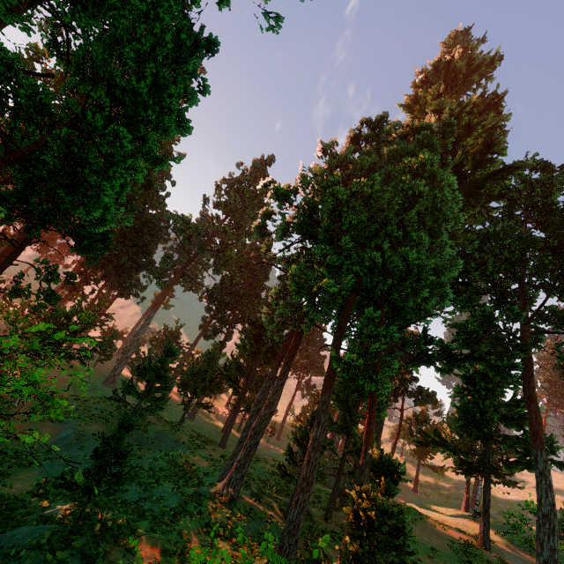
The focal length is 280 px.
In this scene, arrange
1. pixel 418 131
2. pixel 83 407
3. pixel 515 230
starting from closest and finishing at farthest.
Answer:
pixel 515 230
pixel 418 131
pixel 83 407

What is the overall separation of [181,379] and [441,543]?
2694 centimetres

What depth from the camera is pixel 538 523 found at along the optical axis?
16172 millimetres

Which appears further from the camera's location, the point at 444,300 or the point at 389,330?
the point at 444,300

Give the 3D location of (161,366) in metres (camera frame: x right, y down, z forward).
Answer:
(-11.29, 7.90, 26.47)

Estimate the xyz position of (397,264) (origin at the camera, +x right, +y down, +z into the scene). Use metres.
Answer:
(5.89, -0.88, 14.45)

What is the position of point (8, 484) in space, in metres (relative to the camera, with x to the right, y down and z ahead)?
(-15.33, 11.33, 15.80)

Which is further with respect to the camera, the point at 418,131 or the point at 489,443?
the point at 489,443

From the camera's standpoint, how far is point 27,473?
1706 centimetres

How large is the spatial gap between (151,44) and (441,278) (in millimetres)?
20073

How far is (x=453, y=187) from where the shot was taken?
18.8 meters

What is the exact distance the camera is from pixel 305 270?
1745 cm

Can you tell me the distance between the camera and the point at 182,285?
5956cm

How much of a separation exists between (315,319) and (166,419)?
27.0 metres

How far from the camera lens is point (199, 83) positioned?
1723 cm

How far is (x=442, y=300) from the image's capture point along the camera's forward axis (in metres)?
16.4

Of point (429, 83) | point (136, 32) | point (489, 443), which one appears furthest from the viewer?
point (429, 83)

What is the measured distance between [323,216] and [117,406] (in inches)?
1106

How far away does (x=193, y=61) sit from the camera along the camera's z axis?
15.1 meters

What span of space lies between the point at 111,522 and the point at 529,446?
31.1m

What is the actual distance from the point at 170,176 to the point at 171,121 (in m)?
44.8

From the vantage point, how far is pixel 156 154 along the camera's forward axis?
14.5 m

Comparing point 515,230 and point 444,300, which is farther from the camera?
point 515,230
